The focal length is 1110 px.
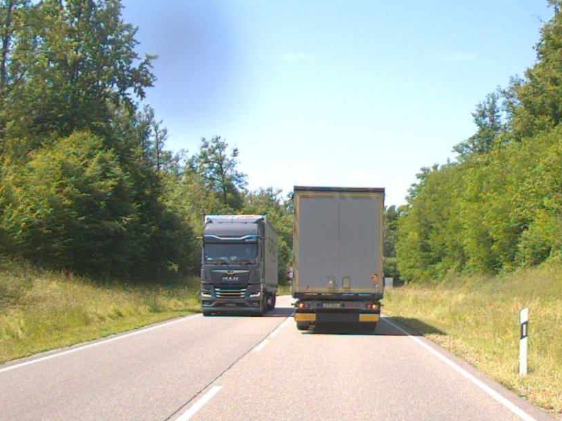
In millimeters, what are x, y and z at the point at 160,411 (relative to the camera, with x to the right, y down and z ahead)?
(-1395, 2232, 12920)

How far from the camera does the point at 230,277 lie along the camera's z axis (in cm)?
4621

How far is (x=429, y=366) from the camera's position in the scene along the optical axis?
19436mm

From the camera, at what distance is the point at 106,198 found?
6030cm

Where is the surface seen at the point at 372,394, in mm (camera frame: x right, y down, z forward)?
(1233, 2365, 14808)

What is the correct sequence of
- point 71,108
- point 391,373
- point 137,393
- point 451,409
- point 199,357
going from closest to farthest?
point 451,409 → point 137,393 → point 391,373 → point 199,357 → point 71,108

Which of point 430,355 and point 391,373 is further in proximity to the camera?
point 430,355

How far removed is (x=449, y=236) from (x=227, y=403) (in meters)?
66.7

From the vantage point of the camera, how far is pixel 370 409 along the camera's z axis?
42.6ft

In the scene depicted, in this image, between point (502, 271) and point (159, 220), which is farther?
point (159, 220)

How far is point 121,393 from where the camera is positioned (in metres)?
14.9

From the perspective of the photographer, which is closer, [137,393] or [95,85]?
[137,393]

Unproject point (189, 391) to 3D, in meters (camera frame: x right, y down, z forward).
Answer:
(-1.23, 2.33, 15.01)

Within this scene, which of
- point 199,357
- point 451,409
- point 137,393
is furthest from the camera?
point 199,357

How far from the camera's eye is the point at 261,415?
40.9 feet

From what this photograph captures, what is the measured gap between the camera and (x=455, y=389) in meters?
15.3

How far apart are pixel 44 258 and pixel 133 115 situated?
21323 mm

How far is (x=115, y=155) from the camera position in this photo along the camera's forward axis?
68.9 metres

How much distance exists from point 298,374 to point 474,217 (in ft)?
161

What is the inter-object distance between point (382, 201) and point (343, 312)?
12.6 feet

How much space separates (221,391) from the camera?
15227 mm

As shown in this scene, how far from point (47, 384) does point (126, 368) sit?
2626 mm

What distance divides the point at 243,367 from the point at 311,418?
7.00 meters
